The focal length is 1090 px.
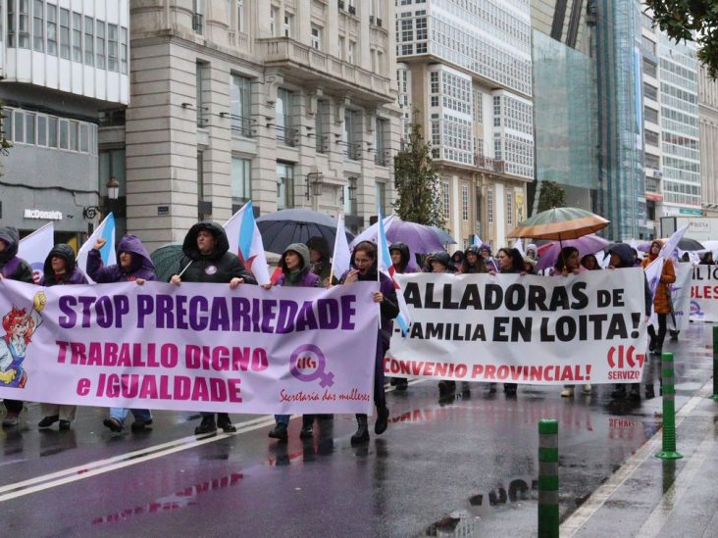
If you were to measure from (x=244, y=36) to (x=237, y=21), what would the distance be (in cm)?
74

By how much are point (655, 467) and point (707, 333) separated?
56.9 feet

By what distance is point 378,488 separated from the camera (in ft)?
25.9

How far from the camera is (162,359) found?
10.1 m

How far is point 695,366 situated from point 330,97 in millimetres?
36510

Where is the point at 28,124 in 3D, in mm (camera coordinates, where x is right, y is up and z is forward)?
(-10491, 4583, 34713)

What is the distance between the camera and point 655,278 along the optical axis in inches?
647

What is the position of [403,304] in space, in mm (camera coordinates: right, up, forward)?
(462, -365, 11271)

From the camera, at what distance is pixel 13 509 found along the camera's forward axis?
7294 mm

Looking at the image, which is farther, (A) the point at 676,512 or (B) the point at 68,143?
(B) the point at 68,143

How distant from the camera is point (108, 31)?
37.8 m

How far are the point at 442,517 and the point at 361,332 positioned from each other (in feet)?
9.77

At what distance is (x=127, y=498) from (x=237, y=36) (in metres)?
38.9

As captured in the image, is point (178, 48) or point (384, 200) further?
point (384, 200)

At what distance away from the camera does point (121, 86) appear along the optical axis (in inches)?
1505

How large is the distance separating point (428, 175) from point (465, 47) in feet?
79.5

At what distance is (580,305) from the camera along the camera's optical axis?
42.3 feet

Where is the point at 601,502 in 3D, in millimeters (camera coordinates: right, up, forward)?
(1670, -1606, 7491)

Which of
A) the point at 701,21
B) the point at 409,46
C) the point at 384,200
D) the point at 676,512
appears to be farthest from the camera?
the point at 409,46

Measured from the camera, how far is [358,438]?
9.92 meters

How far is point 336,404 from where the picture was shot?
31.6ft

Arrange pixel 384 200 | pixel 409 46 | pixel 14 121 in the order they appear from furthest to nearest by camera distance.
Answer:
pixel 409 46 → pixel 384 200 → pixel 14 121

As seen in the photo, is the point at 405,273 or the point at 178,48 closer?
the point at 405,273
